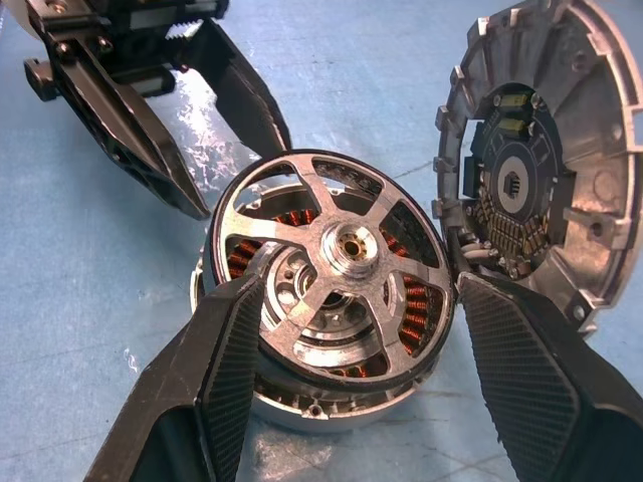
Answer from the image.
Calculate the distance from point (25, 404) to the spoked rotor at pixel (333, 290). 0.114 m.
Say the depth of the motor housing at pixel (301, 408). 0.116 m.
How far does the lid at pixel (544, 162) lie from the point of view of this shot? 0.100 m.
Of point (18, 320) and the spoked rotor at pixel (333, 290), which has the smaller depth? The spoked rotor at pixel (333, 290).
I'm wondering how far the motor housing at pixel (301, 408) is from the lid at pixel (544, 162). 0.095 m.
